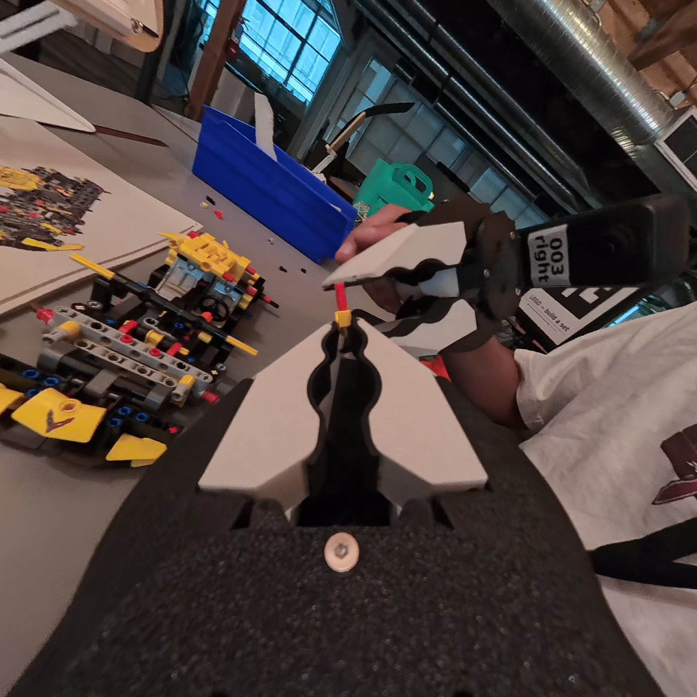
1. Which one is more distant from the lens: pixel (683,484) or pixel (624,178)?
pixel (624,178)
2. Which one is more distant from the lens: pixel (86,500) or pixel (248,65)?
pixel (248,65)
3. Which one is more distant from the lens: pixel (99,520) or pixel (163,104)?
pixel (163,104)
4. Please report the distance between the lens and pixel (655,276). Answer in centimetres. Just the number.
14.6
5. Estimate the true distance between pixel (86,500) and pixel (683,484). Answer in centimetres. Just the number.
35.2
